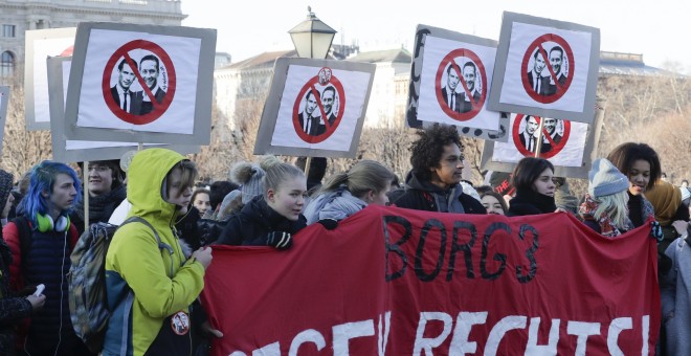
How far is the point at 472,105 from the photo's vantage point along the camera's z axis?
9.91 meters

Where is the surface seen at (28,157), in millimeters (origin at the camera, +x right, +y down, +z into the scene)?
(-12581, -811, 51531)

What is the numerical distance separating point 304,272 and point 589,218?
2349 millimetres

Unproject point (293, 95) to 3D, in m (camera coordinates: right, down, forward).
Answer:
(-0.40, -0.63, 10.01)

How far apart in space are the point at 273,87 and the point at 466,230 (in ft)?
9.44

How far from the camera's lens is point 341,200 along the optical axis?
7.29 metres

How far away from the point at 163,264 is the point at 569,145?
6.96 meters

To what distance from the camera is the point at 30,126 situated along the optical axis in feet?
33.9

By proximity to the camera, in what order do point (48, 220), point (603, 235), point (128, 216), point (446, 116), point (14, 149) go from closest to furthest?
1. point (128, 216)
2. point (48, 220)
3. point (603, 235)
4. point (446, 116)
5. point (14, 149)

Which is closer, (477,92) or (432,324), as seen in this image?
(432,324)

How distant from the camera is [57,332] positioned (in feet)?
22.3

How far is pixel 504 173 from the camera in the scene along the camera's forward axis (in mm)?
13602

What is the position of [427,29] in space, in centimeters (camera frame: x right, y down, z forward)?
(62, -112, 980)

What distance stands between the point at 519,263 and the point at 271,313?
183 centimetres

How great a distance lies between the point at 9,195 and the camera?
269 inches

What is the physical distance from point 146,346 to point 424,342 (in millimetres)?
2083

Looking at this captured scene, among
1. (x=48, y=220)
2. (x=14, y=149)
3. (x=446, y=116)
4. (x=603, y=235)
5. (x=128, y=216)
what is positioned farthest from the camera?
(x=14, y=149)

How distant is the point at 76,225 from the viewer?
7.86 m

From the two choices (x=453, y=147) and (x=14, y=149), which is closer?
(x=453, y=147)

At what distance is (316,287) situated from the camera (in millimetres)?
6820

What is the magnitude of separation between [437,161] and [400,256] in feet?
2.51

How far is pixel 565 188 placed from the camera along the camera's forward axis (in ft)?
39.1

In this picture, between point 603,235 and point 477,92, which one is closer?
point 603,235
